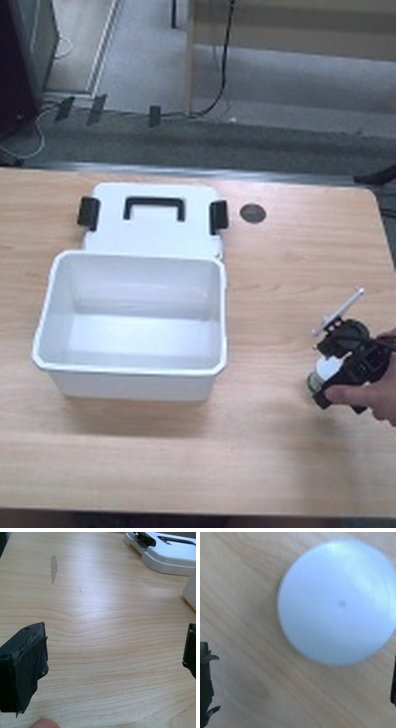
(1) Along the viewing direction, how far away is the surface at (372,543)?
A: 65 centimetres
B: 24 centimetres
C: 39 centimetres
D: 14 centimetres
Solution: D
(2) How far is the white lid seen at (339,602) from me, looking through this camera?
A: 9 centimetres
B: 5 centimetres
C: 2 centimetres
Solution: A
(3) what is distance of the surface at (380,629) to the camera
A: 10 centimetres
B: 16 centimetres
Solution: A
(4) am i right that the surface at (225,592) is further from camera than the surface at (300,604)
A: No
B: Yes
Solution: B
